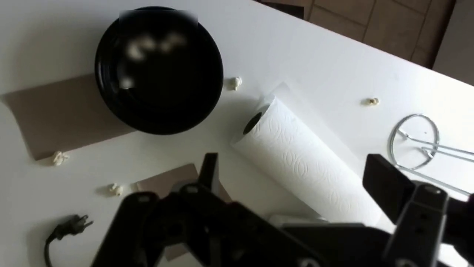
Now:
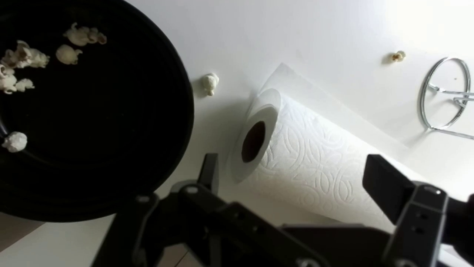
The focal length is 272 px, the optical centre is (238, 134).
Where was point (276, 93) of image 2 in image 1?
[273, 96]
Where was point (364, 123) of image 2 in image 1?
[339, 142]
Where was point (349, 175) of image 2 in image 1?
[307, 160]
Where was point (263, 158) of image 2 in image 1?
[252, 128]
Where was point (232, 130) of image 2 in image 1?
[243, 116]
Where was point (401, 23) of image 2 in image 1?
[381, 79]
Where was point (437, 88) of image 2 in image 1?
[406, 135]
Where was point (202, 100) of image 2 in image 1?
[229, 91]
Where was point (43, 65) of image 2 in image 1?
[152, 48]
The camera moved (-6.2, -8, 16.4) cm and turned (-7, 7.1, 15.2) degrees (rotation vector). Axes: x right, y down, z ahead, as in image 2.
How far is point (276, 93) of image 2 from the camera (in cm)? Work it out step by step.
Match in image 1: (273, 96)
Lens distortion: small
Corrected for the turn = (273, 96) rotated by (7, -7.1, -15.2) degrees = (224, 58)
Shift in x = 224 - 276 = -52 px
Pixels from centre = 224 - 238 = -14 px
Depth = (focal length · move right - pixels from centre · move ahead) / shift = (272 · (-6.2) - (-14) · 16.4) / (-52) = (-1686.4 - (-229.6)) / (-52) = -1456.8 / (-52) = 28.0 cm
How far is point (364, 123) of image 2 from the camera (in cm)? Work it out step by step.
Match in image 1: (339, 142)
Lens distortion: small
Corrected for the turn = (339, 142) rotated by (7, -7.1, -15.2) degrees = (298, 88)
Shift in x = 298 - 364 = -66 px
Pixels from centre = 298 - 238 = 60 px
Depth = (focal length · move right - pixels from centre · move ahead) / shift = (272 · (-6.2) - 60 · 16.4) / (-66) = (-1686.4 - 984) / (-66) = -2670.4 / (-66) = 40.5 cm
